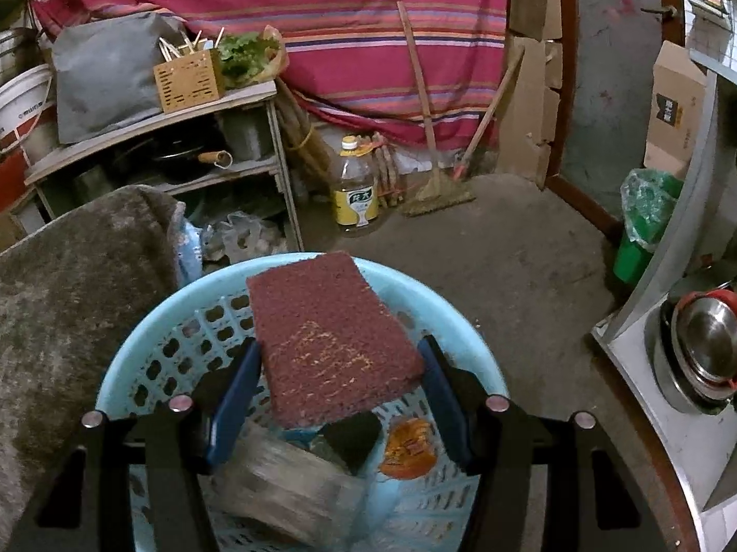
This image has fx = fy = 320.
Q: Check whether the width of the oil bottle at (354, 179) is under 89 mm.
A: no
Q: Longest visible extent of the oil bottle at (354, 179) (millimeters)? Roughly is fine.
A: about 328 mm
Q: The basket at (190, 79) from the oil bottle at (354, 179), distance (millimeters)? Roughly is fine.
A: about 592 mm
